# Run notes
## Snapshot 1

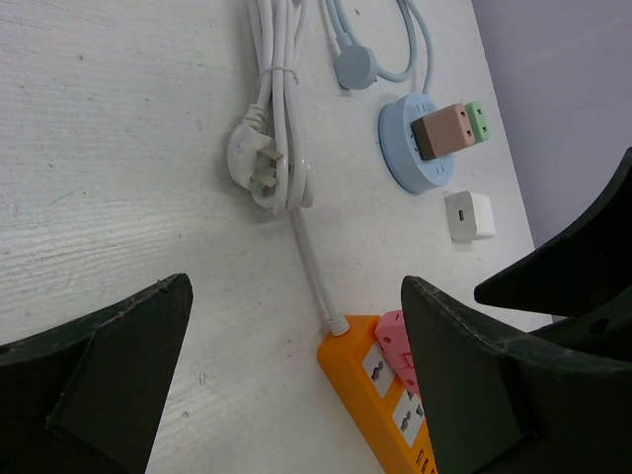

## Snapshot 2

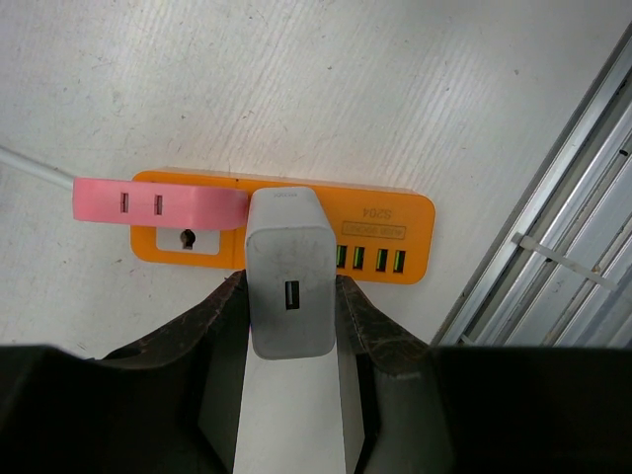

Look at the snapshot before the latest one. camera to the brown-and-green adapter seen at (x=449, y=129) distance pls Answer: 35.0 centimeters
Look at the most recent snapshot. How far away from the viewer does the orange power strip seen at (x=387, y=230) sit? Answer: 20.4 centimeters
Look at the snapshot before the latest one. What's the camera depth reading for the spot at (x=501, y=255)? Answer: 55.6 centimeters
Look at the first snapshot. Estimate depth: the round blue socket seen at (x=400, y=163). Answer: 37.5 centimeters
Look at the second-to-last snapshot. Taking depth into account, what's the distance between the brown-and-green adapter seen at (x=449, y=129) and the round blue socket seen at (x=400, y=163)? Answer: 5.3 centimeters
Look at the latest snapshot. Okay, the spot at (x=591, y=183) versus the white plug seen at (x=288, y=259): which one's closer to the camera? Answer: the white plug seen at (x=288, y=259)
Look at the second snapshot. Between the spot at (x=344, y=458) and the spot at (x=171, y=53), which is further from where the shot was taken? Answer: the spot at (x=344, y=458)
